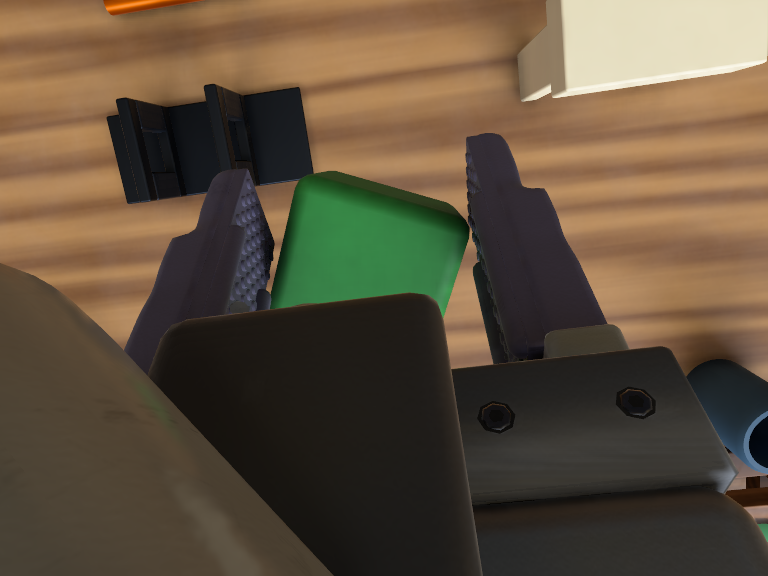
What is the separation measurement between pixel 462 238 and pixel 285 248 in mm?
49

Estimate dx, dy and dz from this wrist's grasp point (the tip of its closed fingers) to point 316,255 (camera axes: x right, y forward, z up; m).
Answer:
(-0.012, -0.012, -0.019)

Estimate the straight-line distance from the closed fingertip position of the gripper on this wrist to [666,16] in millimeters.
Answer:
255

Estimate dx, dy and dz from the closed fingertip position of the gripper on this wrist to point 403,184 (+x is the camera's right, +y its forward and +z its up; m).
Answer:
(0.024, 0.326, 0.067)

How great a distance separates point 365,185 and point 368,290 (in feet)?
0.11

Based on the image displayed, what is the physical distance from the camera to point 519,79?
17.83 inches

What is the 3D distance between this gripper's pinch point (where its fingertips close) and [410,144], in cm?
33.5

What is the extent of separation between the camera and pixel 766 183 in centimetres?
46.6

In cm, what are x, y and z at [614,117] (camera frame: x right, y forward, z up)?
(20.1, 46.0, 14.9)

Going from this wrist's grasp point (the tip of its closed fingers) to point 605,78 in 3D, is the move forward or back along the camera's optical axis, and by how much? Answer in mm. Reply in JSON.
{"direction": "forward", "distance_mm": 154}

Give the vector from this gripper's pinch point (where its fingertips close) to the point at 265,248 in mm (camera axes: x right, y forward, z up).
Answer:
(-29, 0, -16)

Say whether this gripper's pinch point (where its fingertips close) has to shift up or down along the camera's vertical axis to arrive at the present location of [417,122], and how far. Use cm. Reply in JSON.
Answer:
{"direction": "up", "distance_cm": 11.9}

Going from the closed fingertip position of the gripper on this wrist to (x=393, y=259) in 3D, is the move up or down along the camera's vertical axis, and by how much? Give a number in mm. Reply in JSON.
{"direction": "down", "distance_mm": 20}

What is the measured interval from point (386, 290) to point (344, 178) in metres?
0.04

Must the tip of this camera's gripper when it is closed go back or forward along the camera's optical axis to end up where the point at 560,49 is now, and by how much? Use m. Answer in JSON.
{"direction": "forward", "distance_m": 0.158}

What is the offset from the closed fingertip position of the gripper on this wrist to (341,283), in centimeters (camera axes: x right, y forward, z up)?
(-0.6, -1.0, -2.7)

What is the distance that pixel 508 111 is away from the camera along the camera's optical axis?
463mm

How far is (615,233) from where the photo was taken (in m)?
0.48

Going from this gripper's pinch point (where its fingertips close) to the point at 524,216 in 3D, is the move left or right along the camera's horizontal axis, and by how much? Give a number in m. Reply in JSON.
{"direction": "right", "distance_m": 0.036}

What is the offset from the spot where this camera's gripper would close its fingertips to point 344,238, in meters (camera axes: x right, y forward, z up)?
(-0.005, -0.013, -0.015)
